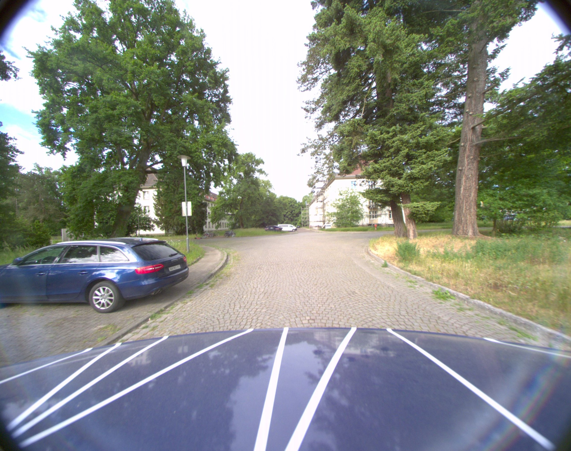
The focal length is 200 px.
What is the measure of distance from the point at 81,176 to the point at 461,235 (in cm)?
3193

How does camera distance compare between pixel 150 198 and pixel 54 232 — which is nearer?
pixel 54 232

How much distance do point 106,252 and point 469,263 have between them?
9322 mm

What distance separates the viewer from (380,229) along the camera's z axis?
3445cm

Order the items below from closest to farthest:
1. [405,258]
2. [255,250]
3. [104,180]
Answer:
1. [405,258]
2. [255,250]
3. [104,180]

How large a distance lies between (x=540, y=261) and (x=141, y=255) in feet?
35.3

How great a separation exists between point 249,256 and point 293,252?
2.85 metres

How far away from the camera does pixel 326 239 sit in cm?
2153

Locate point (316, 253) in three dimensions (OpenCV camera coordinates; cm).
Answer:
(174, 151, 1169)

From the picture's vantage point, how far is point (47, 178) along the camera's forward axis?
57758 mm

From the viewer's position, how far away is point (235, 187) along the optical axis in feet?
171

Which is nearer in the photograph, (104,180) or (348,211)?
(104,180)

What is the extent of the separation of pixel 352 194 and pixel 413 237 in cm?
2889

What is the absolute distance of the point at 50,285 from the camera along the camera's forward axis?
3931 mm

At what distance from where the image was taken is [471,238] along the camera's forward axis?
10446 mm

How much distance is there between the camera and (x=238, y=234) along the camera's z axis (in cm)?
3645

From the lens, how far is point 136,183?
16.7 meters

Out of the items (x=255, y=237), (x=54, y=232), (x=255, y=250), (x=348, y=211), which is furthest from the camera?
(x=348, y=211)

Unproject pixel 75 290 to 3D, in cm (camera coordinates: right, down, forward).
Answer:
(-413, 121, 391)

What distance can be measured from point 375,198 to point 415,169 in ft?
8.34

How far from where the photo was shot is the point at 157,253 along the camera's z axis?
4.98 m

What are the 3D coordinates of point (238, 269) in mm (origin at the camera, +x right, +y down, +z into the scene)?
(-2034, 1749, 8481)

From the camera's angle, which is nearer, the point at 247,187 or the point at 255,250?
the point at 255,250
